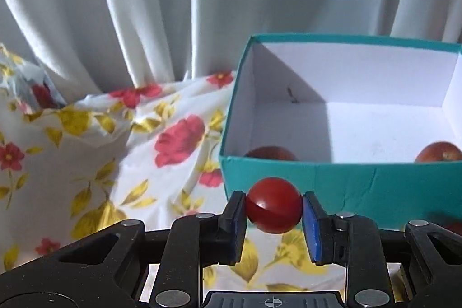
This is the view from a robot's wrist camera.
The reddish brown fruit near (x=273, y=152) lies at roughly thirteen inches from the camera.
